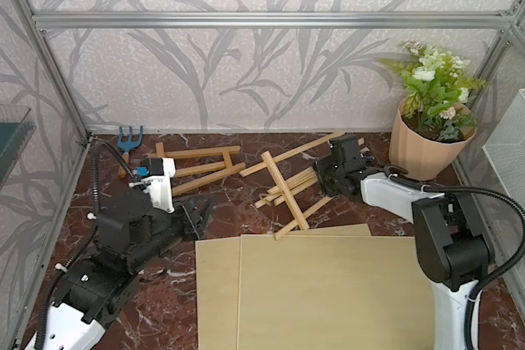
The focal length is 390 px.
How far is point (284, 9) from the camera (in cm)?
96.7
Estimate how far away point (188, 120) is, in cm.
124.2
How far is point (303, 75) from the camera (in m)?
1.117
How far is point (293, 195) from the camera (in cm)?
98.8
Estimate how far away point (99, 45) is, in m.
1.032
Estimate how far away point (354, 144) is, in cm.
85.3
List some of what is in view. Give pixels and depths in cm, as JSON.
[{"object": "aluminium cage frame", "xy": [513, 32], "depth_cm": 96.3}, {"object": "potted plant with flowers", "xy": [433, 123], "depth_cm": 105.4}]
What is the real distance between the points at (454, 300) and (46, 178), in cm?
101.7
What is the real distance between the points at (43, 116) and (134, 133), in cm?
26.7
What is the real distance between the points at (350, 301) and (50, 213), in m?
0.838
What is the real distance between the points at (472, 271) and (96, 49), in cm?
99.9
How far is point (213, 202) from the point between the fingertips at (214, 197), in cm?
1.6
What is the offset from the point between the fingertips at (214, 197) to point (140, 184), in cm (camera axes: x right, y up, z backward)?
-10.6, 2.7, 9.7
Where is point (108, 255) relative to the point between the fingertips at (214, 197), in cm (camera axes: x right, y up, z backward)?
-12.9, -6.6, 17.0
